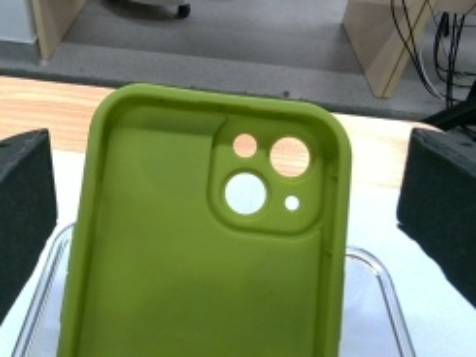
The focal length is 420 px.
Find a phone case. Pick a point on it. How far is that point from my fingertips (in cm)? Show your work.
Where the fingertips would meet: pixel (224, 148), depth ≈ 11.2 cm
Phone case: pixel (204, 276), depth ≈ 12.3 cm
Forward = object depth − fingertip depth = 12.3 − 11.2 = 1.1 cm
Right of the fingertips ≈ -0.5 cm
Down from the fingertips ≈ 3.8 cm
Total distance = √(forward² + right² + down²) = √(1.1² + (-0.5)² + 3.8²) = 4.0 cm
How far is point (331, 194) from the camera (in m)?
0.12
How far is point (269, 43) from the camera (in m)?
1.70
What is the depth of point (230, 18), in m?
1.85
